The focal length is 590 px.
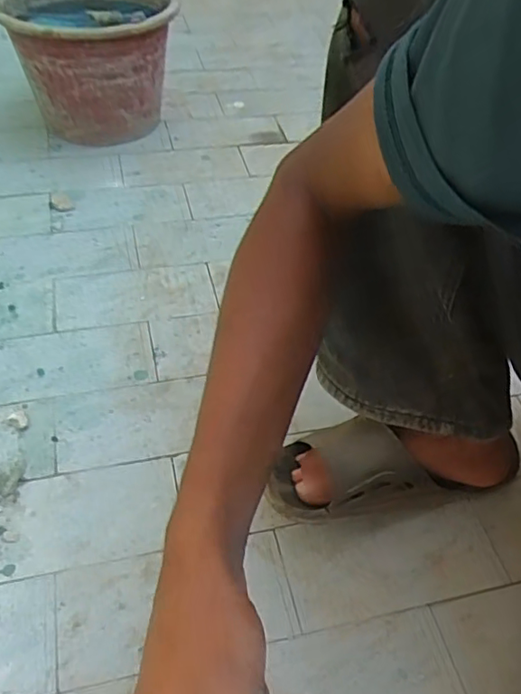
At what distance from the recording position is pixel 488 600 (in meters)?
0.51

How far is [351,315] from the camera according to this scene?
1.640ft

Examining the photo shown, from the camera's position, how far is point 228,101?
3.611 ft

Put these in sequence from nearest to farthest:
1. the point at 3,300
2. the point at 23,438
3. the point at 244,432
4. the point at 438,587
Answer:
the point at 244,432, the point at 438,587, the point at 23,438, the point at 3,300

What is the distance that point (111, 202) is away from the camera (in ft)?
2.92

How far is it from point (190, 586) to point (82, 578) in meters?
0.28

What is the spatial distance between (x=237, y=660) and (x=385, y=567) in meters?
0.31

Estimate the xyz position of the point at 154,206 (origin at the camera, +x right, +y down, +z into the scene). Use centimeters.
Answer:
(-15.6, -20.6, 88.6)

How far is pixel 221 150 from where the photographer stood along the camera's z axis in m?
0.99

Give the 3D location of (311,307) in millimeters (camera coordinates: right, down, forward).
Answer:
(30, -23, 352)

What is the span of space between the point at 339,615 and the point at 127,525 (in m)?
0.21

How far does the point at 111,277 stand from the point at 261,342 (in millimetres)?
503

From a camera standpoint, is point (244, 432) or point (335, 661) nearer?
point (244, 432)

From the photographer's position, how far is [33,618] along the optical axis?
0.48m

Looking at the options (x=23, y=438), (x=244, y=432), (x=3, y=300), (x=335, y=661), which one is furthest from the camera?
(x=3, y=300)

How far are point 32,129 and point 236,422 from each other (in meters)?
0.84

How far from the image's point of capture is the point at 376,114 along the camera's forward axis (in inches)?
11.76

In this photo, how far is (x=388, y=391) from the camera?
525mm

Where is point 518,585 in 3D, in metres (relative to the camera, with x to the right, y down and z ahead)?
(0.238, 0.219, 0.526)

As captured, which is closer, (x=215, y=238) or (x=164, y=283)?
(x=164, y=283)

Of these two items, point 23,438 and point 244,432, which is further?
point 23,438

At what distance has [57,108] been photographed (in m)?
0.91

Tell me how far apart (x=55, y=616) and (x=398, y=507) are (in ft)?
1.04
